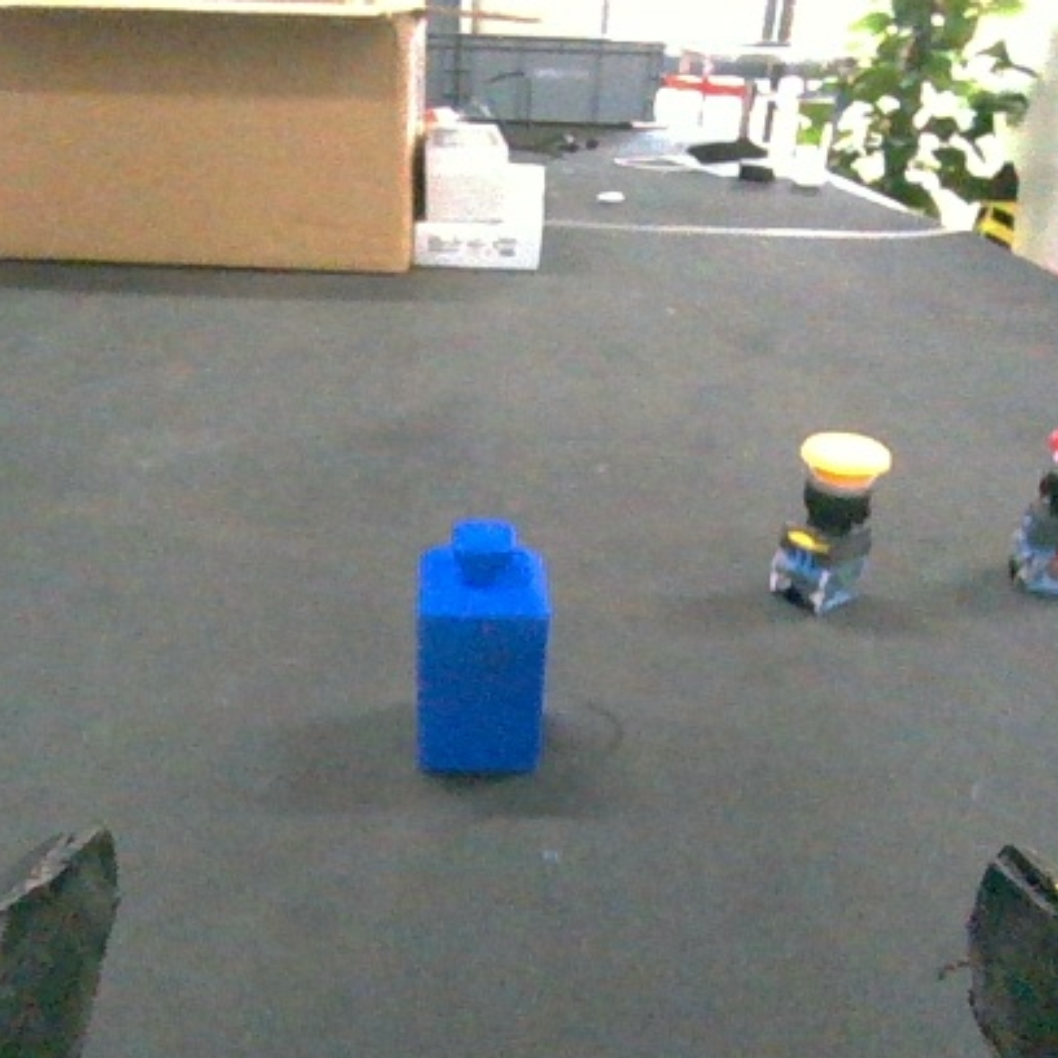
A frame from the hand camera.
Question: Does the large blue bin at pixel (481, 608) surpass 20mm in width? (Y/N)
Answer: Y.

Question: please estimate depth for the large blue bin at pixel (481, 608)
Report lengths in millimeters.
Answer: 365mm.

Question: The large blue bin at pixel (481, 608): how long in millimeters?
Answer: 95mm.

